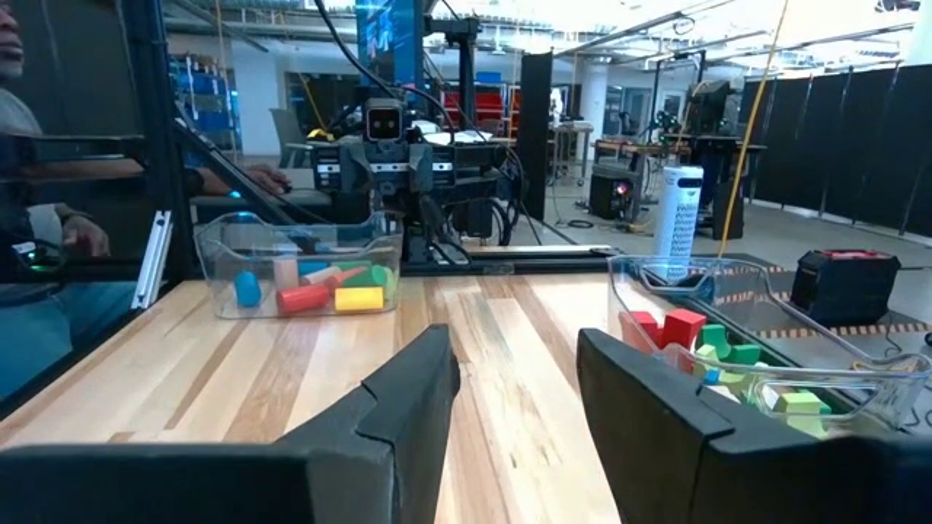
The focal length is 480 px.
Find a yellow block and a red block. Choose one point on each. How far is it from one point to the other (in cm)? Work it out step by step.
Yellow block: at (354, 299), depth ≈ 61.6 cm
Red block: at (685, 322), depth ≈ 48.2 cm
Difference in the image plane ≈ 36.9 cm
Depth difference = 61.6 − 48.2 = 13.4 cm
Total distance = √(difference in the image plane² + depth difference²) = √(36.9² + 13.4²) = 39.3 cm
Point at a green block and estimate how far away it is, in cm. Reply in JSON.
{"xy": [714, 335], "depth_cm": 52.2}
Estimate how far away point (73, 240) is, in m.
0.73
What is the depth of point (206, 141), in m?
0.68
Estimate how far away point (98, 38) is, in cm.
258.7
